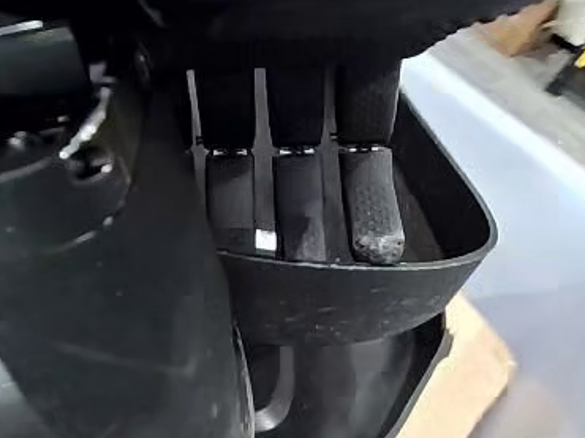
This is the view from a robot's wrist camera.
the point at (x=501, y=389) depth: 28 cm.
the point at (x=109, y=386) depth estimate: 7 cm.
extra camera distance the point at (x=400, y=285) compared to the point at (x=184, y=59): 4 cm.
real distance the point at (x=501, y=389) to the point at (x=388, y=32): 27 cm.
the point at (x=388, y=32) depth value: 6 cm.
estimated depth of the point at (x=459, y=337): 28 cm.
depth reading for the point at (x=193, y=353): 8 cm.
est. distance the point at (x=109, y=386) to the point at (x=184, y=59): 5 cm.
